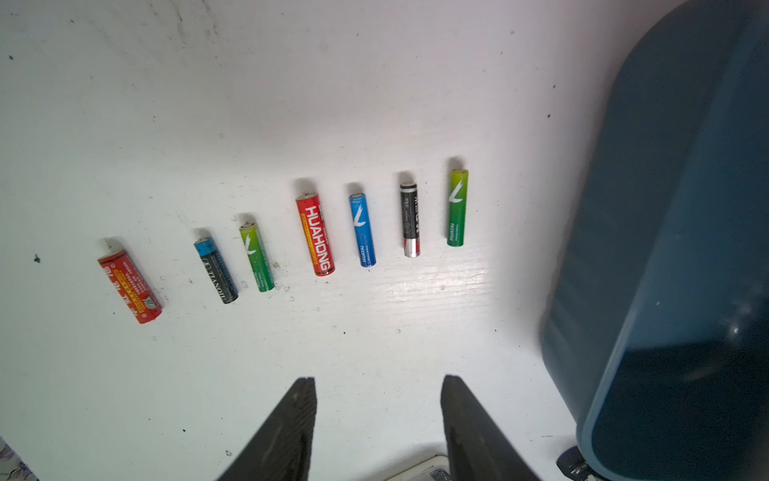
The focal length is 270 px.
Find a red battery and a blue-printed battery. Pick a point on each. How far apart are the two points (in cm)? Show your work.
Red battery: pixel (126, 279), depth ~ 17.3 cm
Blue-printed battery: pixel (359, 207), depth ~ 15.7 cm
Gap in the image plane ~ 15.7 cm
Depth gap = 17.3 - 15.7 = 1.6 cm
Straight-line distance = sqrt(gap in the image plane**2 + depth gap**2) = sqrt(15.7**2 + 1.6**2) = 15.8 cm
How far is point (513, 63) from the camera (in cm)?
13.9
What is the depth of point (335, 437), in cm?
24.1
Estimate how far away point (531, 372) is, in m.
0.213
